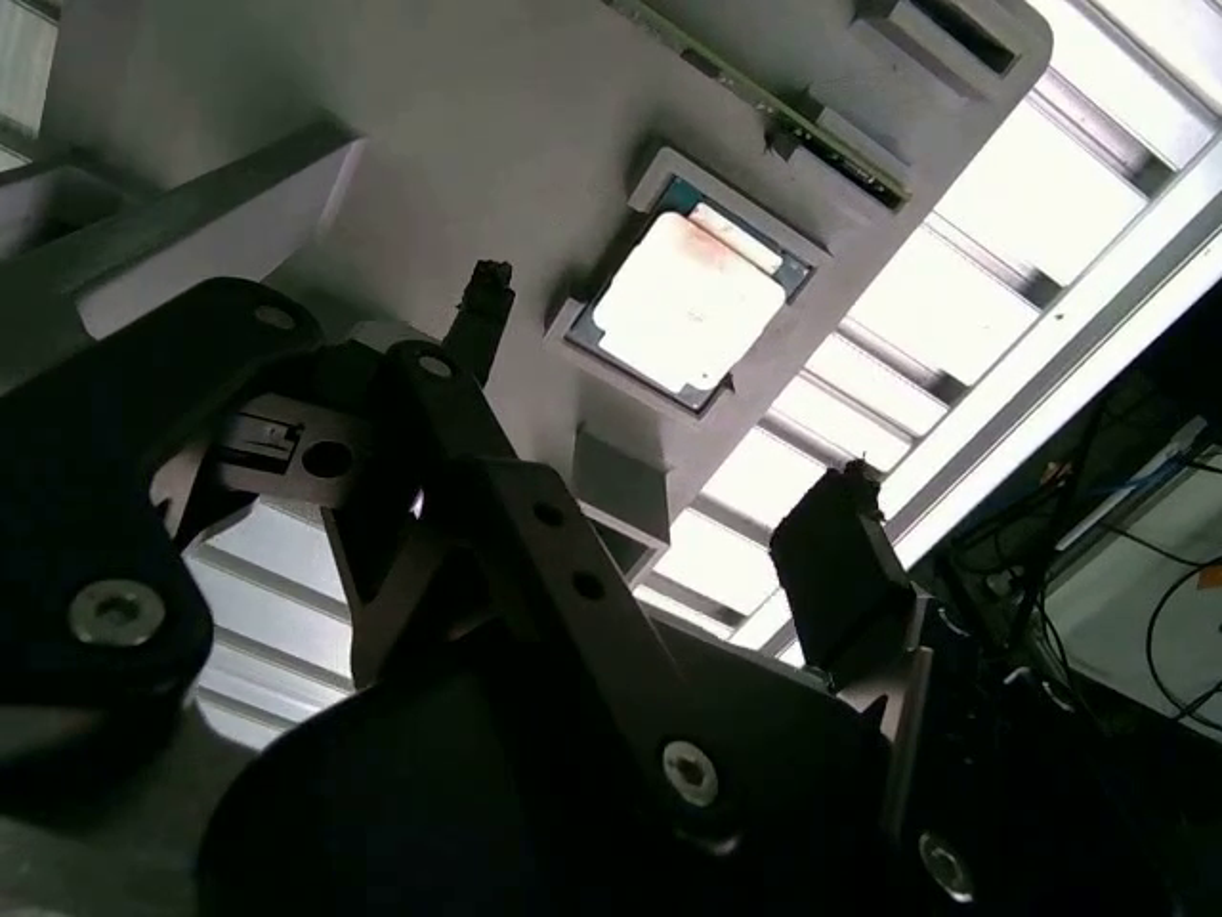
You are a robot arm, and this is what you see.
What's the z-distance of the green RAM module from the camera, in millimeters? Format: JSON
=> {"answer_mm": 180}
